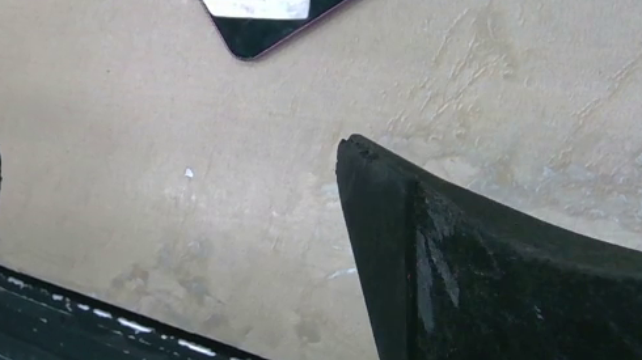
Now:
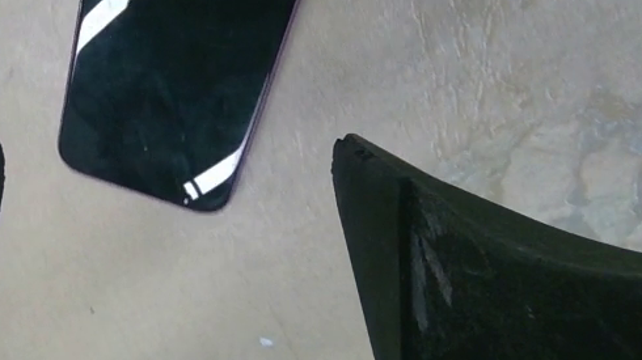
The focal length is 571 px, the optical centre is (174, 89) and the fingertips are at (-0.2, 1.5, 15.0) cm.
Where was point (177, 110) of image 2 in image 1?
out of view
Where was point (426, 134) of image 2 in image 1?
[392, 111]
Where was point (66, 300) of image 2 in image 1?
[99, 51]
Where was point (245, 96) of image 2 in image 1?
[320, 3]
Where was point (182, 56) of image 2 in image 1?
out of view
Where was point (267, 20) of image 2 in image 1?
out of view
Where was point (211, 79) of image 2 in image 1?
out of view
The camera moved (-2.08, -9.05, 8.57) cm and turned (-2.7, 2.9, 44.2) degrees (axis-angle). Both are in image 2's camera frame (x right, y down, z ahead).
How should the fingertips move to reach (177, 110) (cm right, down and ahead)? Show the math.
Match in image 1: out of view, so can't triangulate
Estimated depth: about 20.4 cm
Right of the camera = (x - centre x) * depth / focal length = (177 - 174) * 20.4 / 571 = 0.1 cm
Down from the camera = (y - centre y) * depth / focal length = (110 - 89) * 20.4 / 571 = 0.8 cm
From the fingertips = (right, down, depth) - fingertips = (0.1, 0.8, 20.4) - (-0.2, 1.5, 15.0) = (0.3, -0.7, 5.4) cm
Between the fingers? no
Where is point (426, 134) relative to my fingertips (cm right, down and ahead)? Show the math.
Match in image 1: (392, 111)
Lens distortion: small
Corrected for the turn = (392, 111) rotated by (2.7, -2.9, -44.2) degrees = (308, -59)
Shift in y = -59 - 134 = -193 px
Pixels from centre = -59 - 89 = -148 px
Depth = (focal length * move down - pixels from centre * move ahead) / shift = (571 * (-9.05) - (-148) * 8.57) / (-193) = (-5167.55 - (-1268.36)) / (-193) = -3899.19 / (-193) = 20.2 cm
Right of the camera = (x - centre x) * depth / focal length = (426 - 174) * 20.2 / 571 = 8.9 cm
Down from the camera = (y - centre y) * depth / focal length = (134 - 89) * 20.2 / 571 = 1.6 cm
From the fingertips = (right, down, depth) - fingertips = (8.9, 1.6, 20.2) - (-0.2, 1.5, 15.0) = (9.1, 0.1, 5.2) cm
Between the fingers? no
